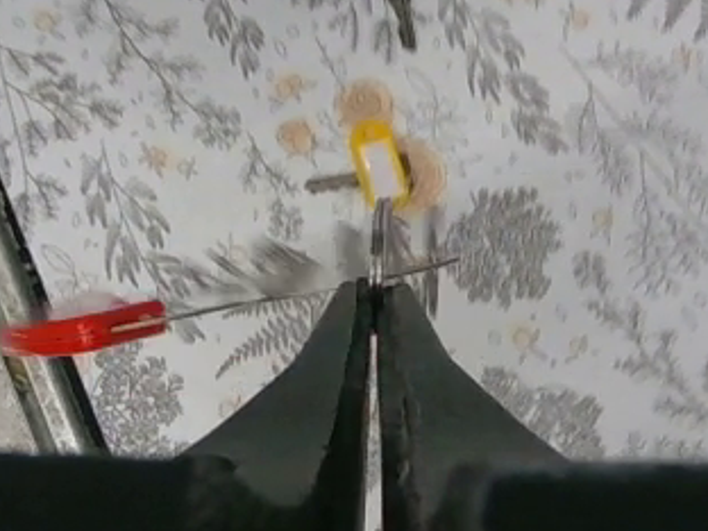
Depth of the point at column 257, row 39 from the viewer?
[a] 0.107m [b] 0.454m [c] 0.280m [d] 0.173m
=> b
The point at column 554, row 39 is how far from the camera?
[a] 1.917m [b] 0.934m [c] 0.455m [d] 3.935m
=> c
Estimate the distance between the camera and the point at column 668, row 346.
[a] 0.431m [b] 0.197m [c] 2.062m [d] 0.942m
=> a
